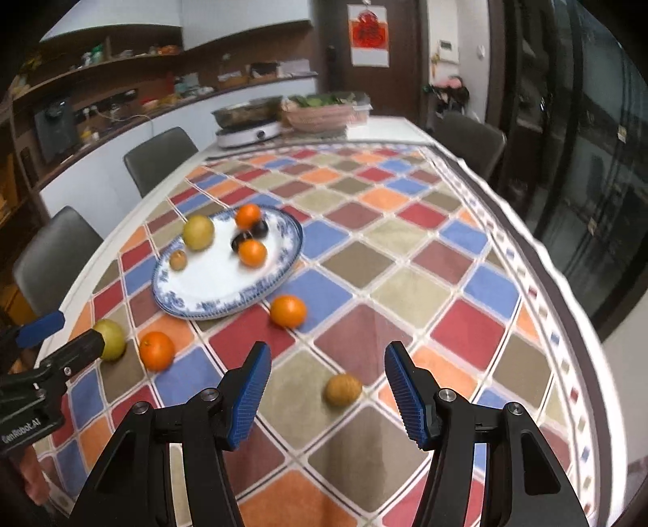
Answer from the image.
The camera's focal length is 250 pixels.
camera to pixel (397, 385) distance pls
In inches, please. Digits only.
3.8
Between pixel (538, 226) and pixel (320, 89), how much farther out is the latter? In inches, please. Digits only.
20.2
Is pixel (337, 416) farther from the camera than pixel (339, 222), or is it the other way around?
pixel (339, 222)
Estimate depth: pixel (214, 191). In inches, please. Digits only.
18.6
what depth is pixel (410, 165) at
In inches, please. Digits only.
19.8
